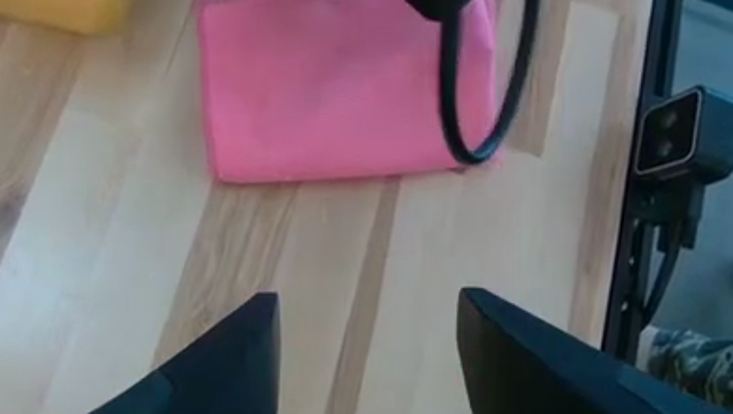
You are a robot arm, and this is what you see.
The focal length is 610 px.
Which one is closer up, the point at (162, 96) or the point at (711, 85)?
The point at (162, 96)

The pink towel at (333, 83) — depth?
13.5 inches

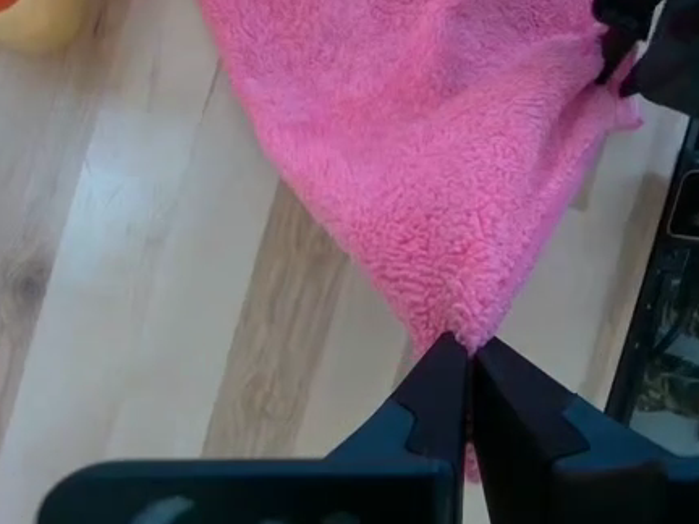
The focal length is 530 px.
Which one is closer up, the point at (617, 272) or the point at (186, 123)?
The point at (186, 123)

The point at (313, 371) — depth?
11.2 inches

